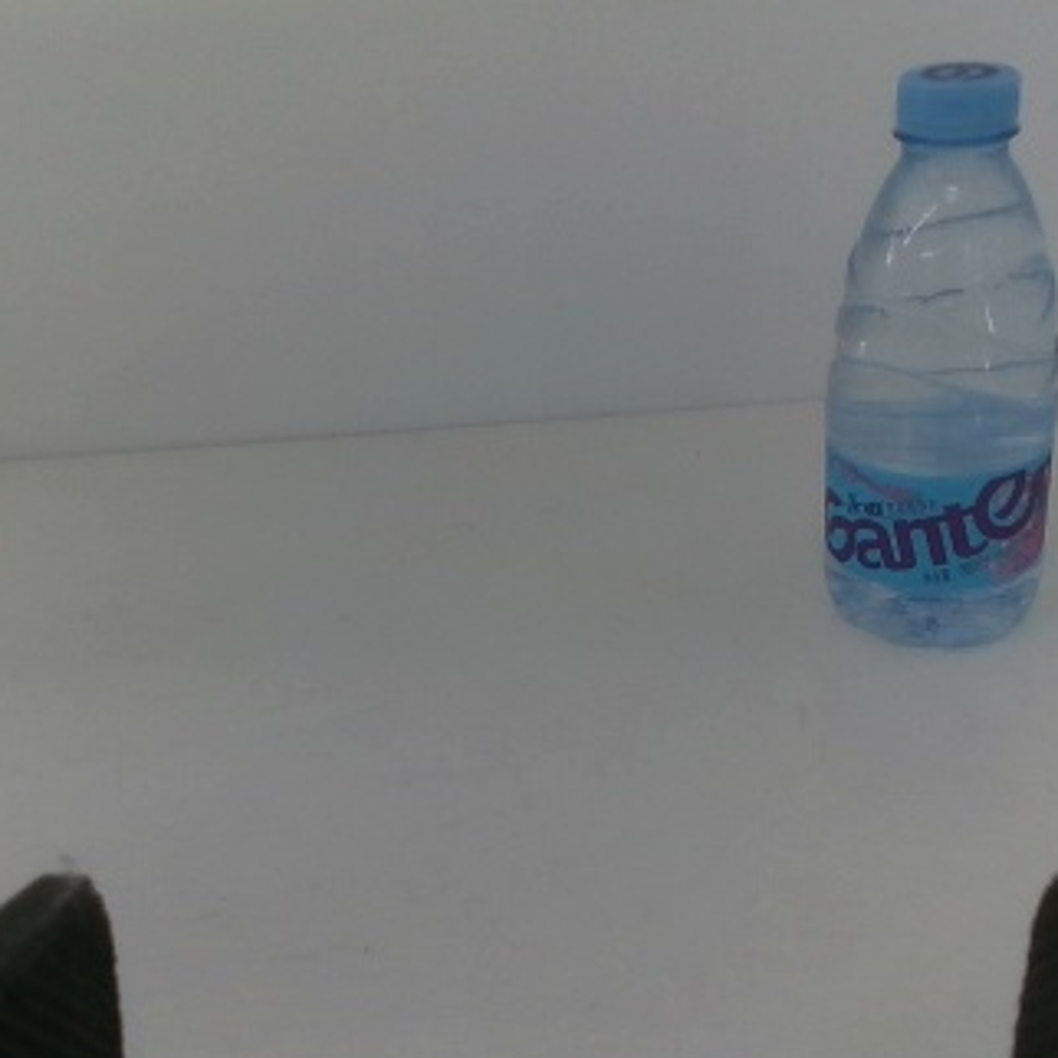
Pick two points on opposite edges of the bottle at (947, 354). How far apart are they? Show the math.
True span: about 5.9 cm
Edge pixels: (836, 354), (1056, 354)
Span in pixels = 1056 - 836 = 220 px
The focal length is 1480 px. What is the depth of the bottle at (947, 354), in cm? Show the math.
Distance from the camera = focal length * true span / span in pixels = 1480 * 5.9 / 220 = 39.7 cm
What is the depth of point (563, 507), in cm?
56.5
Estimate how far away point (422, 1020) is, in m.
0.344
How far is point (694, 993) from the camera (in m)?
0.344
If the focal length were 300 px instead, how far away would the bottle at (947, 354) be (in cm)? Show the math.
Distance from the camera = focal length * true span / span in pixels = 300 * 5.9 / 220 = 8.0 cm
